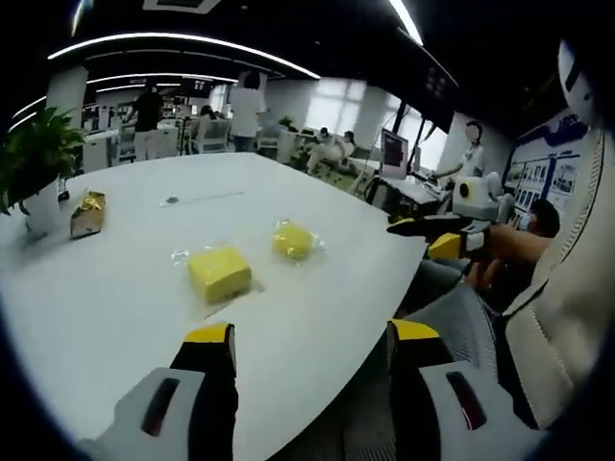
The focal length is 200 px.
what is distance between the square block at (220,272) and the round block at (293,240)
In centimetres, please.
It comes to 17.1 cm.
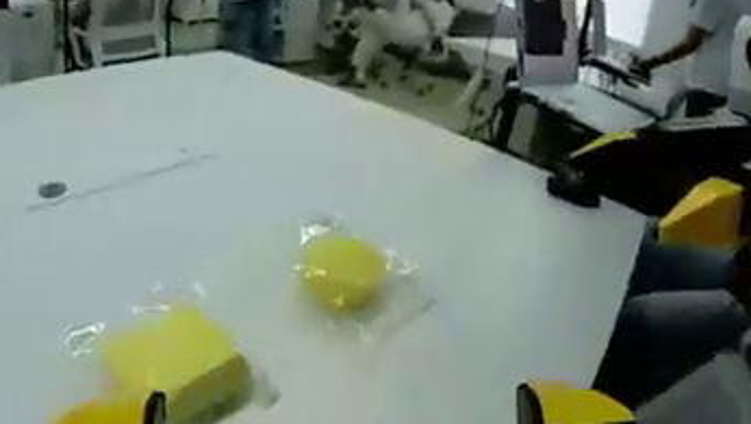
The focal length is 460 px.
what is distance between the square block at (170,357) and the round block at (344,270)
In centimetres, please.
It comes to 17.6 cm.
